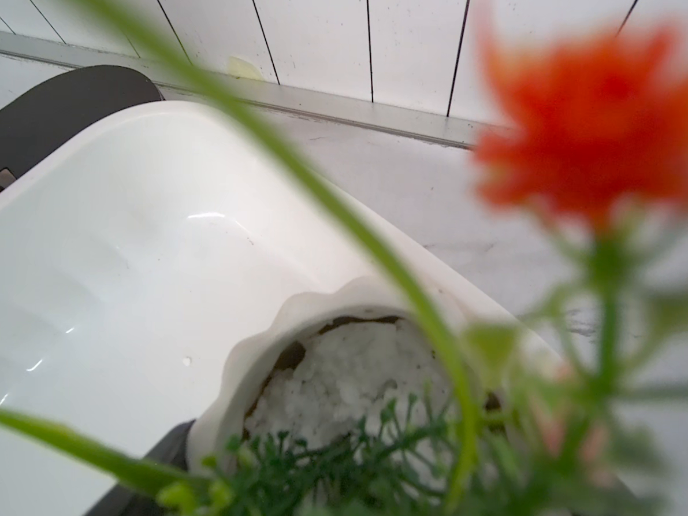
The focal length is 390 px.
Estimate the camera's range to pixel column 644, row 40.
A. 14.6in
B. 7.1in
B
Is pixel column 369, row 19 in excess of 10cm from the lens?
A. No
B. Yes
B
